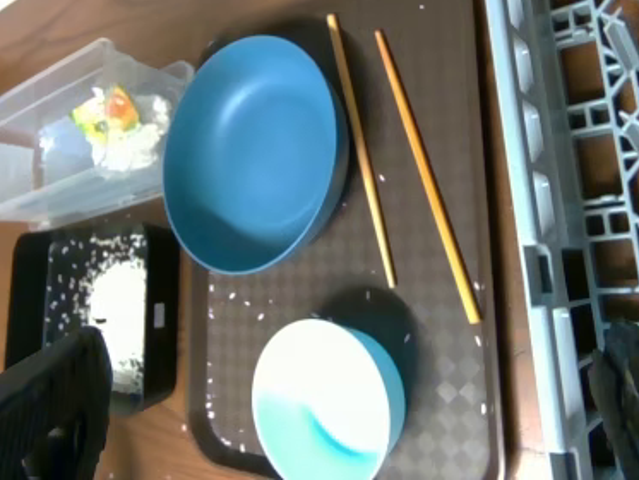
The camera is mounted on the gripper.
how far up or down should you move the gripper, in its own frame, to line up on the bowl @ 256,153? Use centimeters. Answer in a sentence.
In gripper coordinates, the vertical correction needed to align with the bowl @ 256,153 is 13.0 cm down.
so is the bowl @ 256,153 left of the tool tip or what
yep
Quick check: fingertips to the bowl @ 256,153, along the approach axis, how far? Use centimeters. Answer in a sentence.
Counting only the direction the gripper points, the bowl @ 256,153 is ahead of the jaw tips by 40.3 cm.
